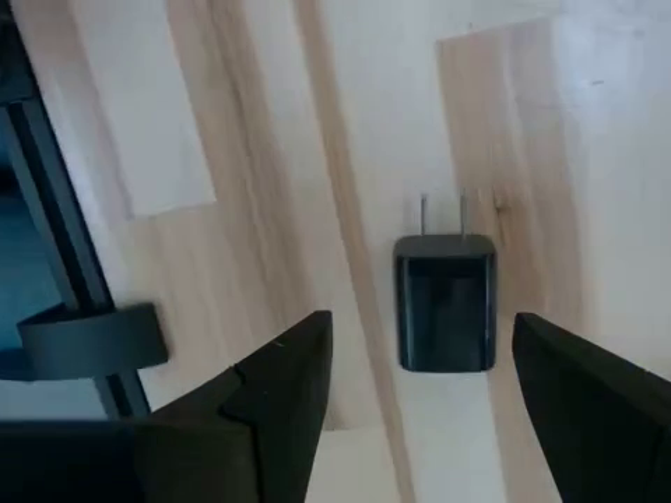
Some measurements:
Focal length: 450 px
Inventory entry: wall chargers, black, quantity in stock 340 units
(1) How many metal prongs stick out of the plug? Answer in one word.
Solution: Two
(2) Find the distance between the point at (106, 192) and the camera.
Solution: The camera is 17.8 cm from the point at (106, 192).
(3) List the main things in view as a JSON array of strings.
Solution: ["black plug adapter", "wooden surface", "black gripper fingers", "dark frame with a curved black piece"]
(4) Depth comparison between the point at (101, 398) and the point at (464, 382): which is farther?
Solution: The point at (101, 398), it's more distant.
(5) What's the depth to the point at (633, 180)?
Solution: Approximately 14.1 cm.
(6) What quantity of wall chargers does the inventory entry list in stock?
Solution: The entry lists 340 units in stock.
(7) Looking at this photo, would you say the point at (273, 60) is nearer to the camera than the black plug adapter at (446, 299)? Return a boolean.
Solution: false
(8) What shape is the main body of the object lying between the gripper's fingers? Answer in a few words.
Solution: Rectangular with rounded corners
